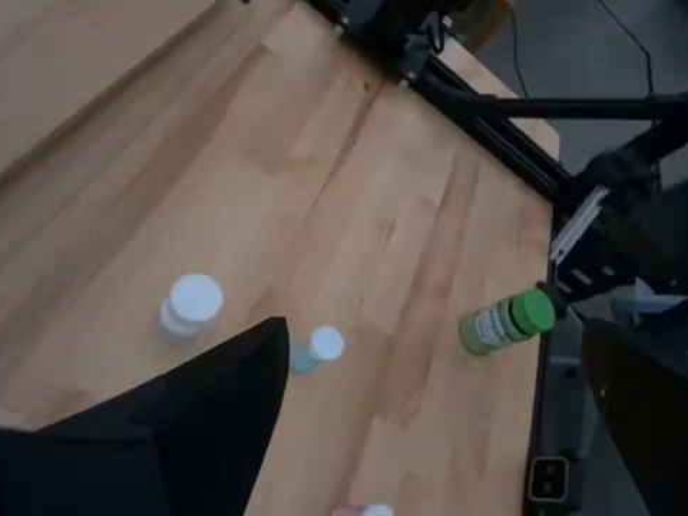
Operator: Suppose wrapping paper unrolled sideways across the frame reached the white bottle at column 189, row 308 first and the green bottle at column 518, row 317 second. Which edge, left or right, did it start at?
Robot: Left.
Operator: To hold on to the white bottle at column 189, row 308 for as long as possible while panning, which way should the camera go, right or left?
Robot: Left.
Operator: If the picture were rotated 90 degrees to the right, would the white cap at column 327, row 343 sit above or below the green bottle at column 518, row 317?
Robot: Above.
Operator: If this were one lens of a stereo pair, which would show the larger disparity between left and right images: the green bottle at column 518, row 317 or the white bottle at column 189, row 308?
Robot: The white bottle.
